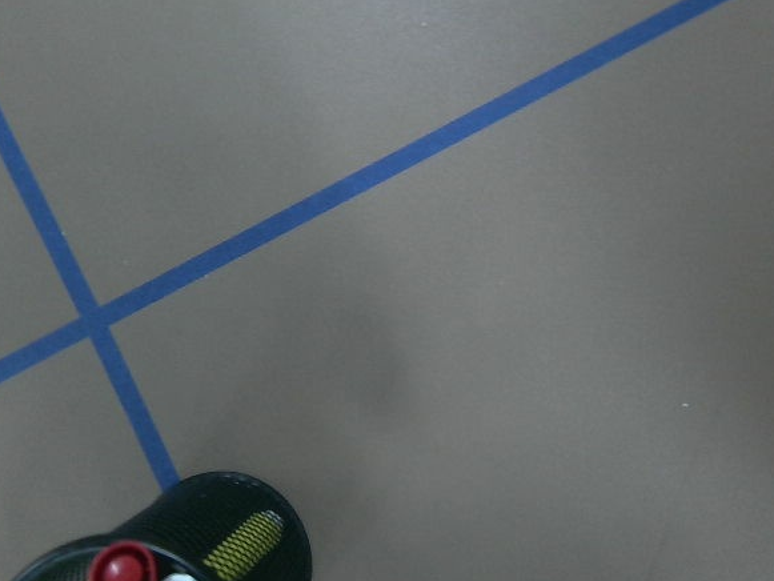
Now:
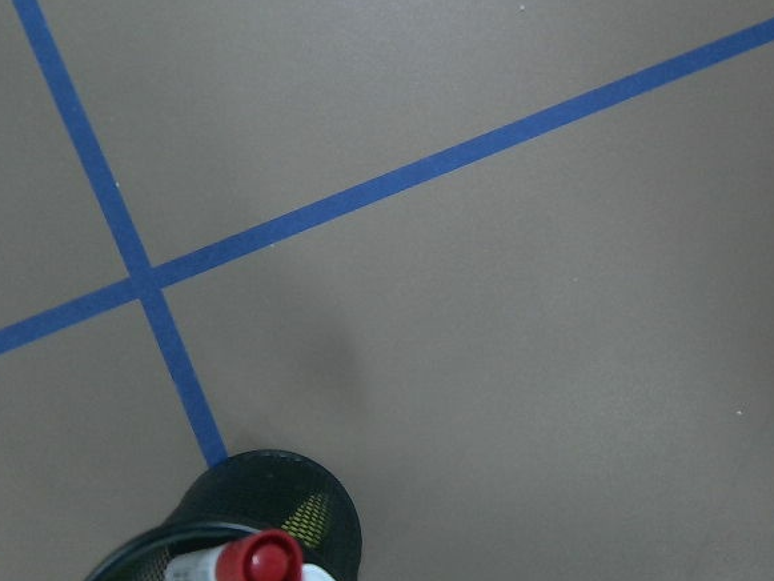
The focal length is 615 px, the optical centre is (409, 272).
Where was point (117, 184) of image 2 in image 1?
[64, 232]
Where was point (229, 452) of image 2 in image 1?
[181, 476]
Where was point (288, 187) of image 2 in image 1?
[218, 219]
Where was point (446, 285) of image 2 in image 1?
[376, 298]
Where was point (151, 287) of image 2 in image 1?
[99, 324]
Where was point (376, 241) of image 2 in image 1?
[304, 262]
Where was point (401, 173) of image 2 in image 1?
[323, 195]
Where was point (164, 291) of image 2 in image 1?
[111, 327]
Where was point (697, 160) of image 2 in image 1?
[617, 151]
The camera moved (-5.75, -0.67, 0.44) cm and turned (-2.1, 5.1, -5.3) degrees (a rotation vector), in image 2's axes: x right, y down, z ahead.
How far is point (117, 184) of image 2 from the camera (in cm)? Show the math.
Match in image 1: (64, 232)
Lens distortion: small
With the camera's turn undone = (64, 232) rotated by (2.1, -5.1, 5.3) degrees = (-7, 170)
Shift in x = -7 − 117 = -124 px
Pixels from centre = -7 − 409 = -416 px
Depth = (focal length × move right − pixels from centre × move ahead) / shift = (615 × (-5.75) − (-416) × 0.44) / (-124) = (-3536.25 − (-183.04)) / (-124) = -3353.21 / (-124) = 27.0 cm
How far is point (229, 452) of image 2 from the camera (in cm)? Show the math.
Match in image 1: (181, 476)
Lens distortion: small
With the camera's turn undone = (181, 476) rotated by (2.1, -5.1, 5.3) degrees = (102, 434)
Shift in x = 102 − 229 = -127 px
Pixels from centre = 102 − 409 = -307 px
Depth = (focal length × move right − pixels from centre × move ahead) / shift = (615 × (-5.75) − (-307) × 0.44) / (-127) = (-3536.25 − (-135.08)) / (-127) = -3401.17 / (-127) = 26.8 cm
